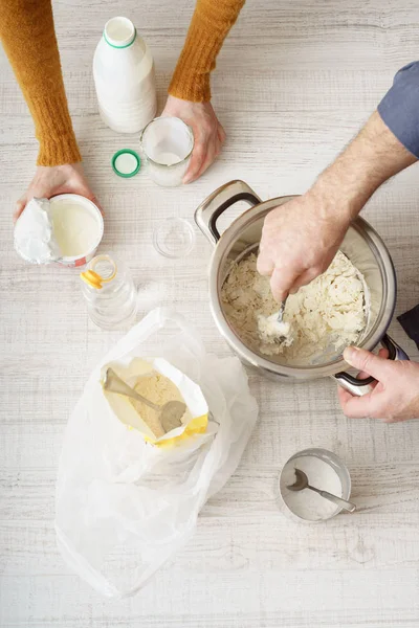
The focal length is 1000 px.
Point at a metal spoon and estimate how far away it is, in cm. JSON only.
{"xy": [163, 410], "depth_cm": 125.0}
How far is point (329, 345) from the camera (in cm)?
132.4
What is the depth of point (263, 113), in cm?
145.3
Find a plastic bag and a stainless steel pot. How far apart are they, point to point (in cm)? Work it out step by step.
Plastic bag: pixel (139, 474), depth ~ 125.3 cm
Stainless steel pot: pixel (249, 240), depth ~ 130.8 cm
Offset across the image ~ 32.8 cm
Depth offset = 130.8 - 125.3 = 5.5 cm
Straight-line distance = sqrt(offset across the image**2 + depth offset**2) = sqrt(32.8**2 + 5.5**2) = 33.3 cm
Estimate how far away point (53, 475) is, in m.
1.343
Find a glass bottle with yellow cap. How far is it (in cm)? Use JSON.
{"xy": [109, 293], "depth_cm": 134.4}
